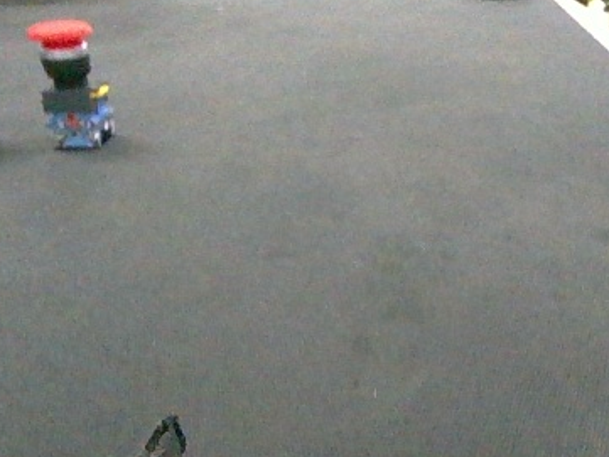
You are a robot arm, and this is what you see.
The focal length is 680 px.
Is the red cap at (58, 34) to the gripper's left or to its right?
Hmm, left.
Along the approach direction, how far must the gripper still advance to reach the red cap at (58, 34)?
The red cap at (58, 34): 0.370 meters.
